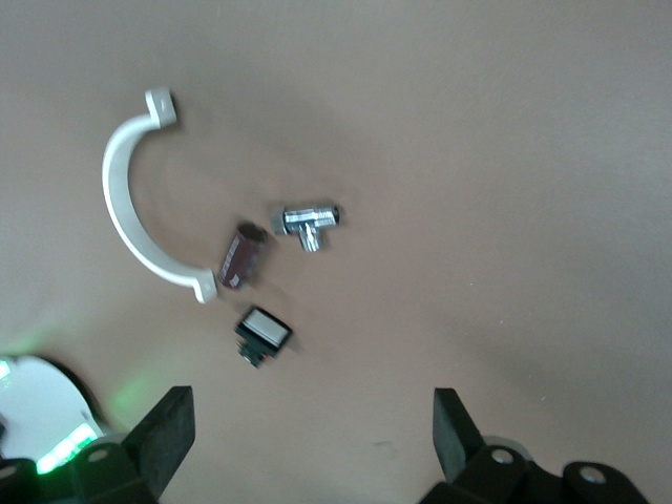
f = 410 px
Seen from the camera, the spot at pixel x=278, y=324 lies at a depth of 41 cm.
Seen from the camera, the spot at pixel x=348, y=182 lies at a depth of 34 cm.
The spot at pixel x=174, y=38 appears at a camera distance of 33 cm.
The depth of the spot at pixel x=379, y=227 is 35 cm.
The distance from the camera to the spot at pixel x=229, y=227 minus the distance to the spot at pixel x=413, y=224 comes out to 6 cm.
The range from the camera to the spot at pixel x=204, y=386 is 49 cm.
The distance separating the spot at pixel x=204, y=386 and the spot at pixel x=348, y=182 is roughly 32 cm.
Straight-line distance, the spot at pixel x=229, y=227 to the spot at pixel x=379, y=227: 15 cm.
